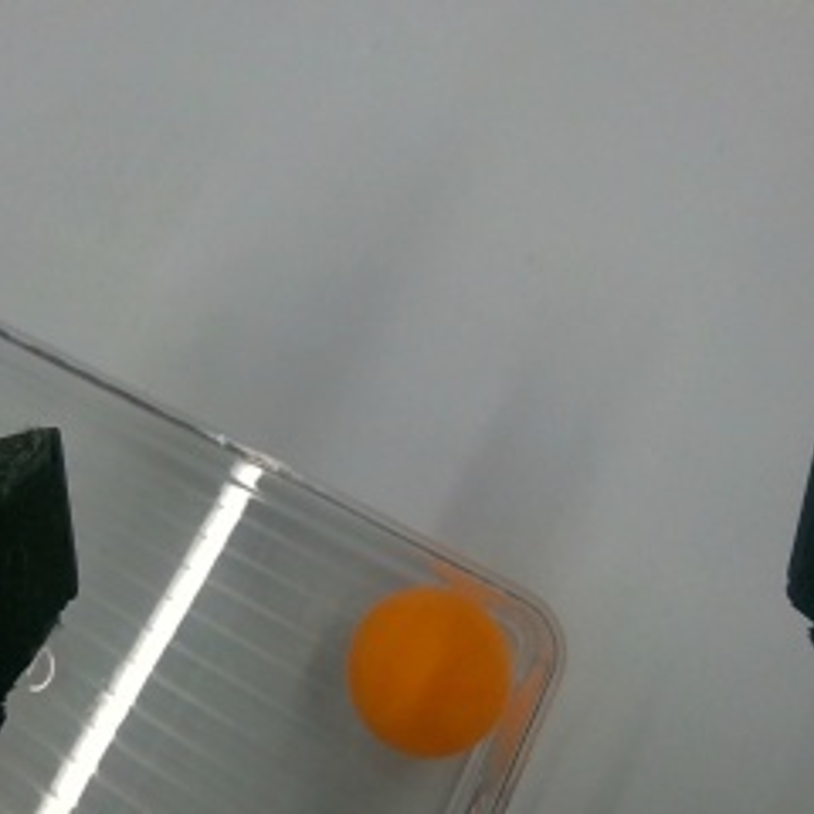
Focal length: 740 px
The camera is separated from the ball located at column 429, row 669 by 17.0 cm.
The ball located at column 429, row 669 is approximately 3.9 cm in width.
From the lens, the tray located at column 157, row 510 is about 23.5 cm away.
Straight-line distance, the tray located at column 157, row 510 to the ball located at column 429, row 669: 10.8 cm.
